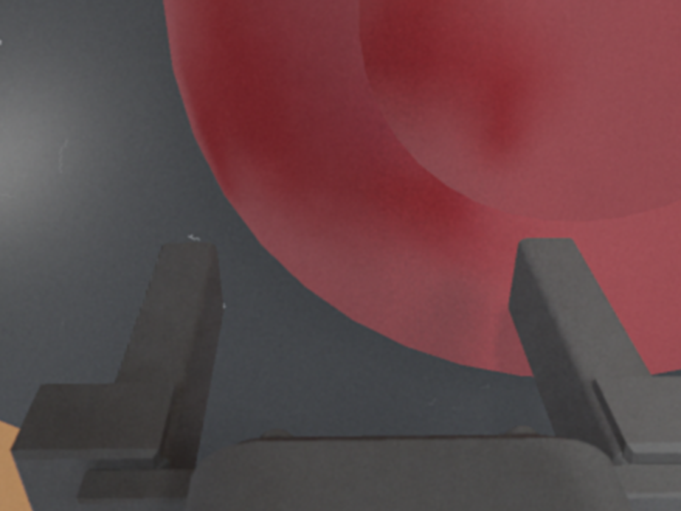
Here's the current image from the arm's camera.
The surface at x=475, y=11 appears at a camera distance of 17 cm.
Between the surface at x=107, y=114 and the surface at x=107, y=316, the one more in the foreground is the surface at x=107, y=114.
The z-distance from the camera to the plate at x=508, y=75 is 18 cm.
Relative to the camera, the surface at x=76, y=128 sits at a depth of 20 cm.
